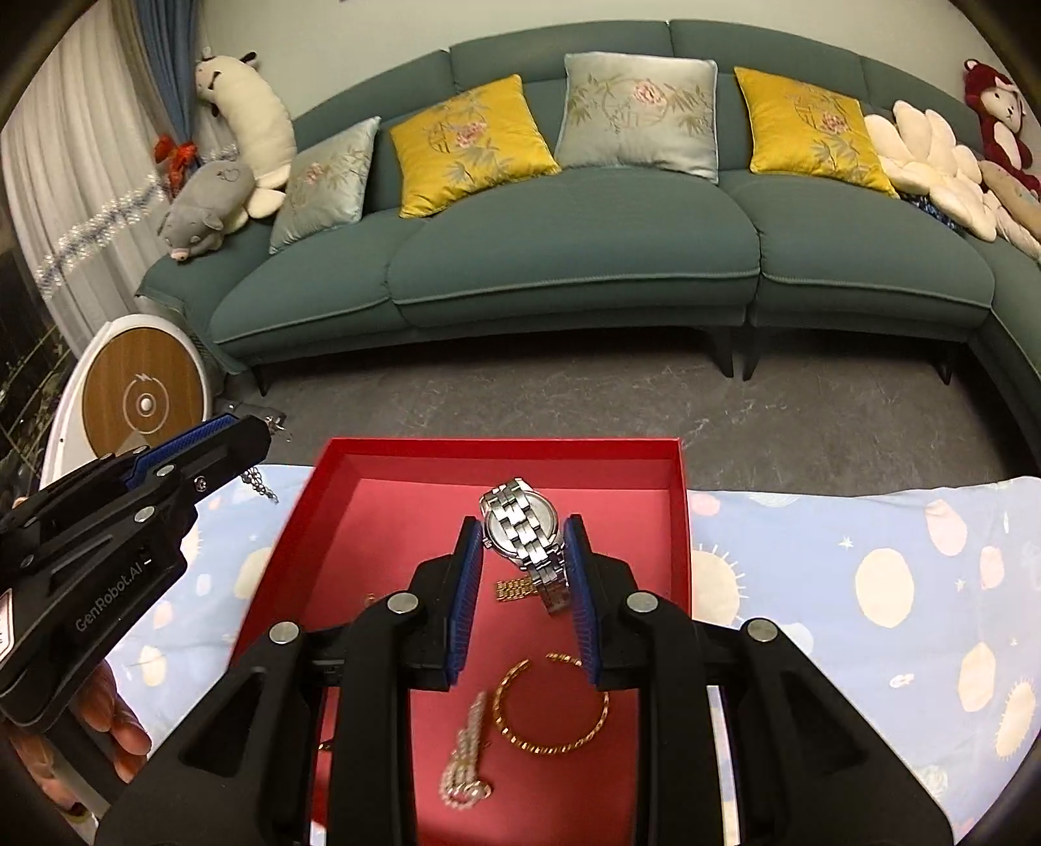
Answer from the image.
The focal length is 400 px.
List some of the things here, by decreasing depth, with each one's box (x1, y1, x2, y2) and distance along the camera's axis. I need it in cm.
1. silver floral pillow: [269, 116, 381, 254]; 95.7 cm
2. yellow pillow: [390, 75, 560, 217]; 84.0 cm
3. silver floral pillow: [554, 52, 718, 182]; 73.6 cm
4. green sofa: [139, 20, 1041, 444]; 63.2 cm
5. red box: [235, 439, 692, 846]; 27.9 cm

